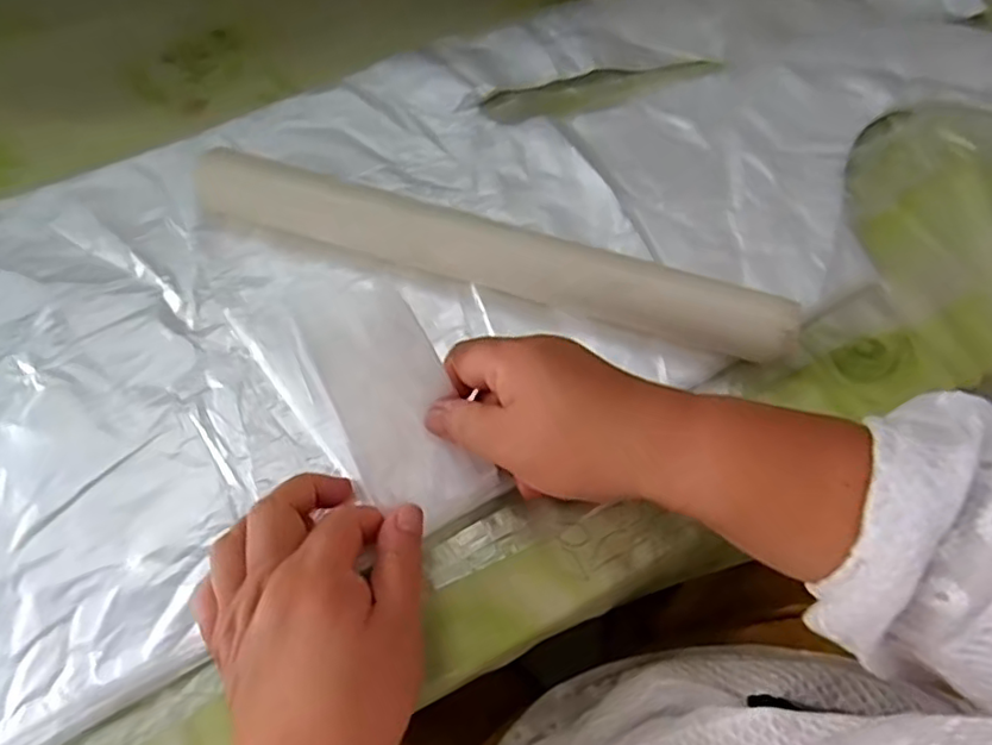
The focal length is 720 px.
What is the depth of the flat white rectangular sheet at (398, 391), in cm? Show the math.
Opposite edges: (316, 289), (449, 524)
Real size ≈ 13.5 cm
Apparent size = √((449 − 316)² + (524 − 289)²) = 270 px
Depth = focal length × real size ÷ apparent size = 720 × 13.5 ÷ 270 = 36.0 cm
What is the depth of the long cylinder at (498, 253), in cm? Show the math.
Opposite edges: (197, 179), (795, 338)
Real size ≈ 37.1 cm
Apparent size = √((795 − 197)² + (338 − 179)²) = 619 px
Depth = focal length × real size ÷ apparent size = 720 × 37.1 ÷ 619 = 43.2 cm
